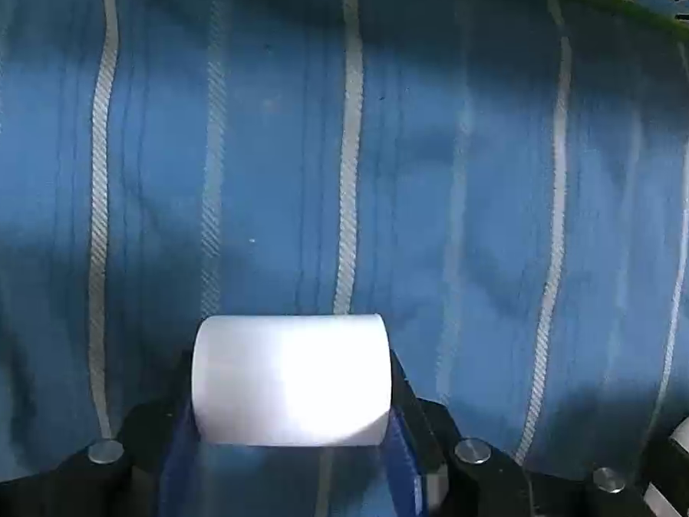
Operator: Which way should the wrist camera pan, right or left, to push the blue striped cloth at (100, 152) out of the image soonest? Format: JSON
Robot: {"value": "right"}
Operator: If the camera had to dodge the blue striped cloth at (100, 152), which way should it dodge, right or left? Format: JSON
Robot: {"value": "right"}
